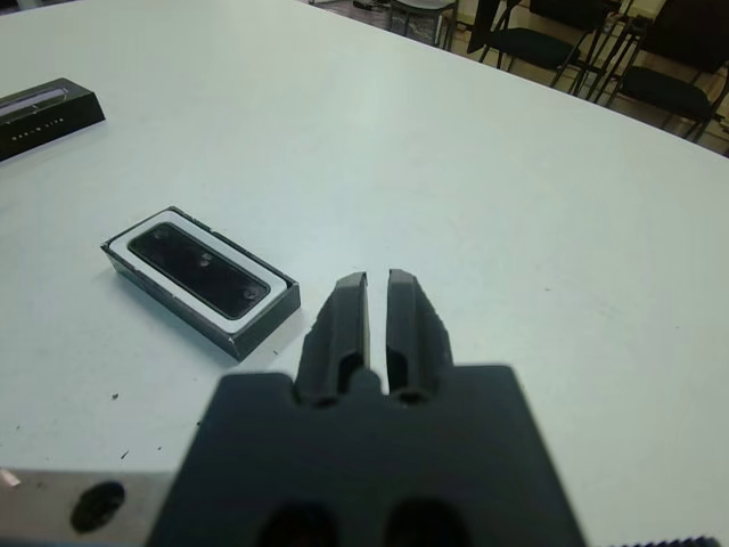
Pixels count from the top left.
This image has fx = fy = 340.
Q1. Estimate, in the real 3D scene, the distance from the spot at <142, 49> to the point located at <46, 108>. [inches] Digits only.
A1. 9.7

Q2. Is the spot at <120, 244> more distant from the camera than 10 in?
A2. No.

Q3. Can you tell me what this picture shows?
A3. A dark two-fingered gripper reaches over a white table holding two small dark boxes, with black chairs in the background.

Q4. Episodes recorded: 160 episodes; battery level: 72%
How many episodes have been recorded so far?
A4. 160 episodes

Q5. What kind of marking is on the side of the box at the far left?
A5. Small light lettering

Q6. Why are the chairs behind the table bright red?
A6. The chairs behind the table aren't red; their seats are black.

